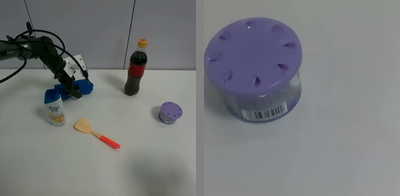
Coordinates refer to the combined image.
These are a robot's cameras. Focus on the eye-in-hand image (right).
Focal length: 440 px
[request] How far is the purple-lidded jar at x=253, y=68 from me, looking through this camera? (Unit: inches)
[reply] 15.4 inches, roughly.
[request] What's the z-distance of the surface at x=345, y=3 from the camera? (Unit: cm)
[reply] Looks like 51.5 centimeters.
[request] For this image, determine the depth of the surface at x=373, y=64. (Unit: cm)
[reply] Its depth is about 45.6 centimeters.
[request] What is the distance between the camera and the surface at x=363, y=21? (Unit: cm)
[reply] It's roughly 49.5 centimeters from the lens.
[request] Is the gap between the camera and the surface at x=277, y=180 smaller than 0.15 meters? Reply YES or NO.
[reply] NO
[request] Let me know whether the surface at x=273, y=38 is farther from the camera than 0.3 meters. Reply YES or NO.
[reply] YES
